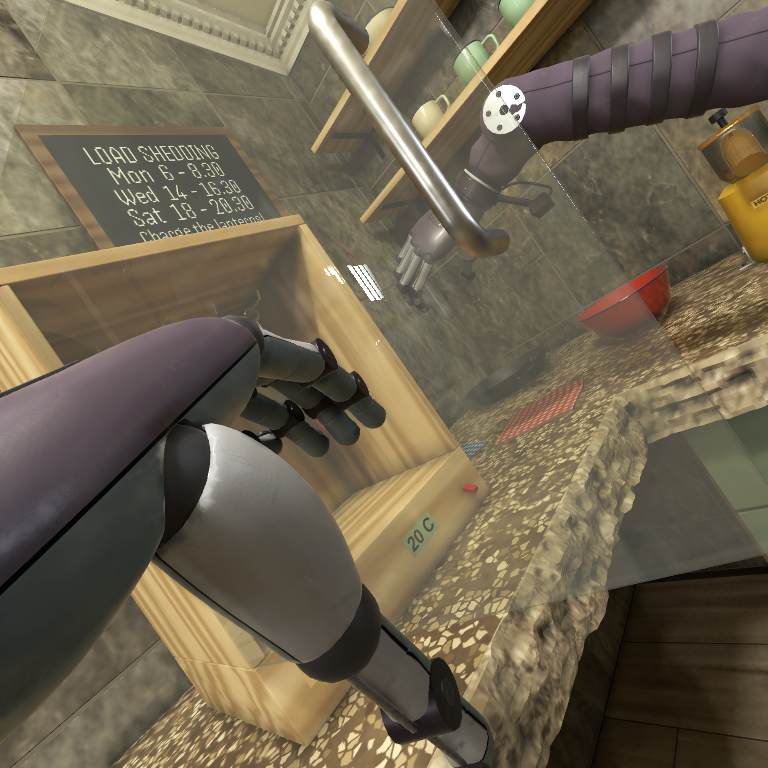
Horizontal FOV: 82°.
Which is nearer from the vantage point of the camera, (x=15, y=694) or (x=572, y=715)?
(x=15, y=694)

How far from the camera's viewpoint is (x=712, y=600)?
1352mm

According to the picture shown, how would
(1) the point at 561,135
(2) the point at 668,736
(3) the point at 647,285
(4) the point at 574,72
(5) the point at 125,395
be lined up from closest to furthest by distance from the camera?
(5) the point at 125,395
(4) the point at 574,72
(1) the point at 561,135
(3) the point at 647,285
(2) the point at 668,736

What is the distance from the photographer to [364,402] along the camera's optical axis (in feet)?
0.690

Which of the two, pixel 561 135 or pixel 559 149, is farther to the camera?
pixel 559 149

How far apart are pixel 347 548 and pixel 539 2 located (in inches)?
48.98

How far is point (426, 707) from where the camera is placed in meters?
0.112

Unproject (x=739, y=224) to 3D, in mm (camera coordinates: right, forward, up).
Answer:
(692, 852, 310)

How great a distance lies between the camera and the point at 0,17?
1.019 metres

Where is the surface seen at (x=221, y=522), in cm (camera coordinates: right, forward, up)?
(-2.9, 7.7, -2.4)

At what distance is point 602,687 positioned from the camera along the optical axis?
4.213 feet

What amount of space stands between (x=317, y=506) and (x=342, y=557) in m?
0.013

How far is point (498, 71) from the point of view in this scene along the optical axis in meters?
1.072

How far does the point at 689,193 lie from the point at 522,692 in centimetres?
122.2

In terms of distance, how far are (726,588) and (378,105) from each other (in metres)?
1.771

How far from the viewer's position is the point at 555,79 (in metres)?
0.447

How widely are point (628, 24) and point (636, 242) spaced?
502 millimetres

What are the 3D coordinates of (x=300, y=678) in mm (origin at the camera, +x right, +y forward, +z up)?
(-78, 410, -276)

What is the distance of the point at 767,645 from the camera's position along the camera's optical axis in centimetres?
113.9

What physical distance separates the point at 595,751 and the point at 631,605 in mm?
512

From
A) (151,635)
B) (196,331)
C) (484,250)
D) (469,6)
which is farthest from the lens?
(469,6)

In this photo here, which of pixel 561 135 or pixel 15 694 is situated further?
pixel 561 135

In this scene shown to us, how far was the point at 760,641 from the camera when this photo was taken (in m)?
1.158
